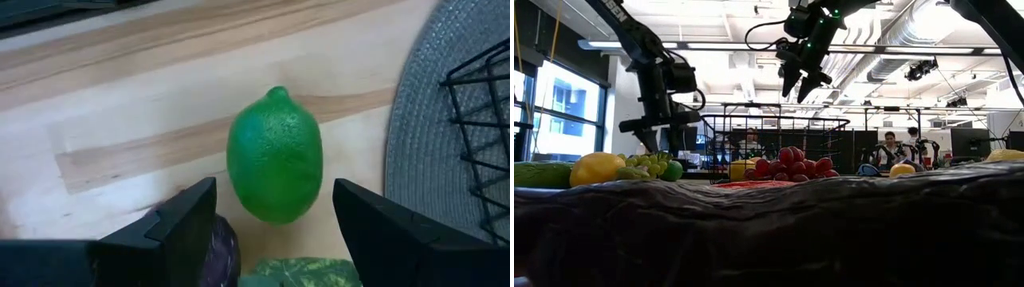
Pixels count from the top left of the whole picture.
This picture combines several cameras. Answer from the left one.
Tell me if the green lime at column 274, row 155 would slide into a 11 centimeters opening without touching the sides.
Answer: yes
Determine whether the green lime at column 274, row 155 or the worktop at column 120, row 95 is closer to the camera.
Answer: the green lime
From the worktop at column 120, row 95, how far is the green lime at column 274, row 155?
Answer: ~102 millimeters
